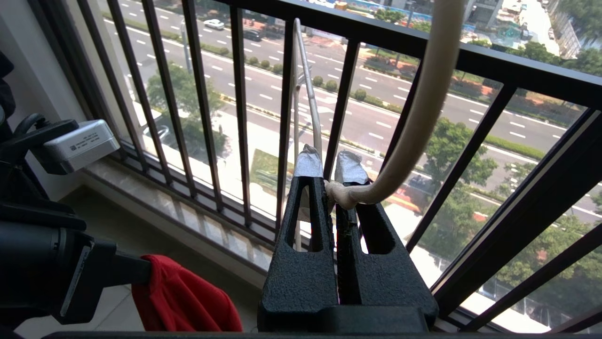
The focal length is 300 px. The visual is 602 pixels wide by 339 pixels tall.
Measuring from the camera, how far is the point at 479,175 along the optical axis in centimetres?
64.1

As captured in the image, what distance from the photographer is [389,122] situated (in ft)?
2.157

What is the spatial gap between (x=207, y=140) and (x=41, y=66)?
61.9 cm

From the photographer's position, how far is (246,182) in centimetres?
101.6

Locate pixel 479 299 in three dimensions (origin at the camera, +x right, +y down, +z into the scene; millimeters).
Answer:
(492, 357, 874)

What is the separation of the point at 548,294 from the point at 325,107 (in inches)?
27.02

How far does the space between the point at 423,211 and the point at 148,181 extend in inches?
45.00

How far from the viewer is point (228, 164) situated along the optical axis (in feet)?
3.493

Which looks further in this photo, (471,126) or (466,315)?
(466,315)

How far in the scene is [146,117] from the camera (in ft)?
3.638

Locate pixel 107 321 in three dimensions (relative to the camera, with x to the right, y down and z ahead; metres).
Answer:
(-0.775, 0.571, 1.180)

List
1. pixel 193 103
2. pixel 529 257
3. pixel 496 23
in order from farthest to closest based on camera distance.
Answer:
pixel 193 103 → pixel 529 257 → pixel 496 23

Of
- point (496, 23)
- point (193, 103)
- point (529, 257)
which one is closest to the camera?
point (496, 23)

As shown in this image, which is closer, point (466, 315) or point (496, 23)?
point (496, 23)

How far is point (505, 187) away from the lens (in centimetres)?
63.6

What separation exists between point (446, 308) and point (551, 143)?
22.86 inches

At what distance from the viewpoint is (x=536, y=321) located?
2.640 feet

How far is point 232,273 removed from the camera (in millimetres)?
1321

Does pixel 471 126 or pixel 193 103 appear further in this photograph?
pixel 193 103

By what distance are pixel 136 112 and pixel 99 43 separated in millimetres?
279

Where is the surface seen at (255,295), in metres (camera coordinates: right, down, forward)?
(-0.210, 0.499, 1.257)

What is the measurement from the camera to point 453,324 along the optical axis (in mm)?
917

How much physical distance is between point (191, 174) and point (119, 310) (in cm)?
61.4
